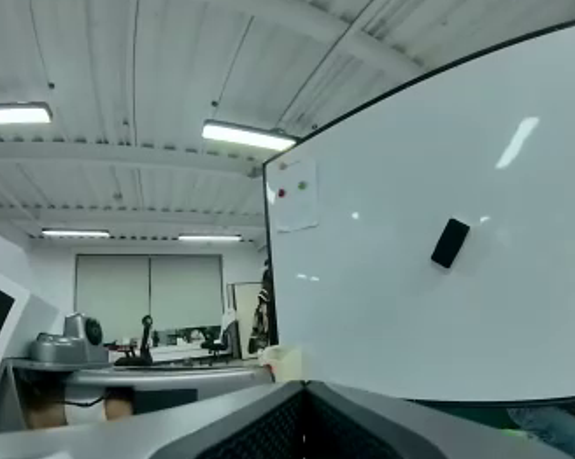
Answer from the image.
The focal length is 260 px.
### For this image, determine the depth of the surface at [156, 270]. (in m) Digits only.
4.218

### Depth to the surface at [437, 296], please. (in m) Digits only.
0.500

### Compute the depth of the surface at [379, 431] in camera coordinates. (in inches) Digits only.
2.4

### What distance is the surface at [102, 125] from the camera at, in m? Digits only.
2.107

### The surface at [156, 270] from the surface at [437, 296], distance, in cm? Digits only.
452.1

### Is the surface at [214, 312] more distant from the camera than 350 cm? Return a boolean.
true

